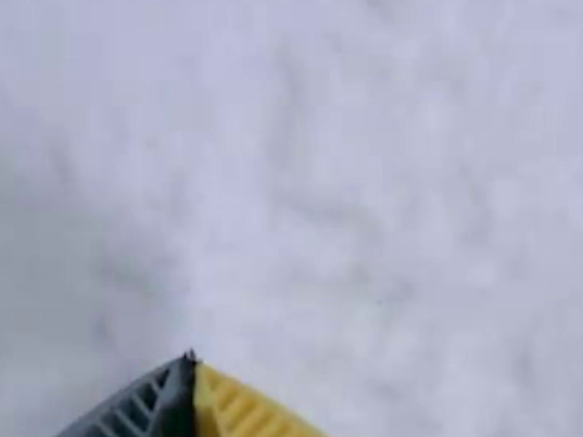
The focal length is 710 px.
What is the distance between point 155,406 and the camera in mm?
110

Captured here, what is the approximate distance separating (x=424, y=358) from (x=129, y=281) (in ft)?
0.184

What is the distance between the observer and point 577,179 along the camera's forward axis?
4.95 inches

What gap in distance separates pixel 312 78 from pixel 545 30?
0.038m

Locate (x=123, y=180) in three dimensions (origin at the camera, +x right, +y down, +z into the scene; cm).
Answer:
(-2.9, -0.7, 12.3)

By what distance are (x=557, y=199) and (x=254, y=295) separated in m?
0.055

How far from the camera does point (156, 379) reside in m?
0.117

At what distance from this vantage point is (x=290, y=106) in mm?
122

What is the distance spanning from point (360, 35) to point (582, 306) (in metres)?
0.062

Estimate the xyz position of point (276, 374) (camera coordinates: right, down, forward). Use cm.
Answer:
(-0.3, 2.9, 13.2)

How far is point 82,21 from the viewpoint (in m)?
0.118

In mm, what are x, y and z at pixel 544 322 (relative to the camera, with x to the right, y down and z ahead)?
(45, 19, 131)

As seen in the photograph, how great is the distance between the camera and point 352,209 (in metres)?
0.126

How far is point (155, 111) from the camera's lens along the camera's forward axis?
121mm

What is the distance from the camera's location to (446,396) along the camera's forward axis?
134mm

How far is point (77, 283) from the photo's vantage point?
12.7cm

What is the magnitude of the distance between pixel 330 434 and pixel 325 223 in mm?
41
